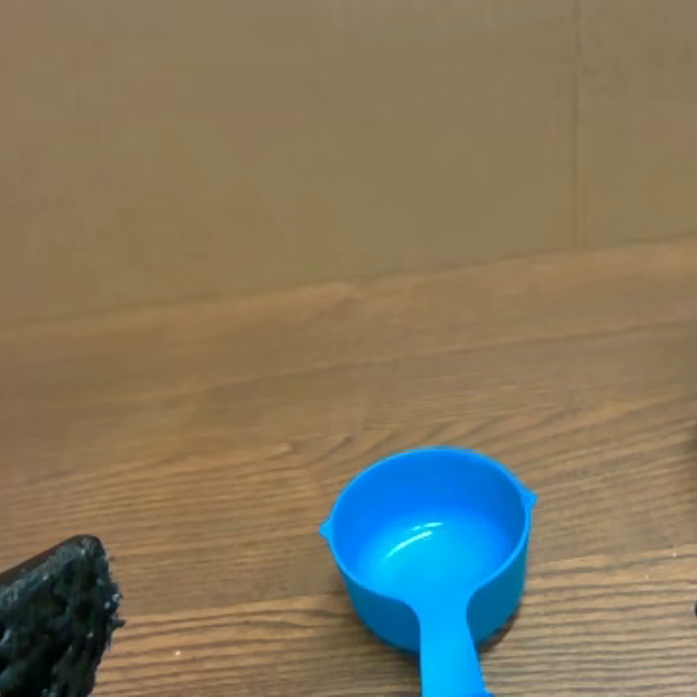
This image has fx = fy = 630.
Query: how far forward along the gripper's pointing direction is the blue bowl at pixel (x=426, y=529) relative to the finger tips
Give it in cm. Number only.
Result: 17.1
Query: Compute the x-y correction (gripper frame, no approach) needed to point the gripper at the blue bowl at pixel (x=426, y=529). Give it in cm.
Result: right by 0.2, down by 14.6
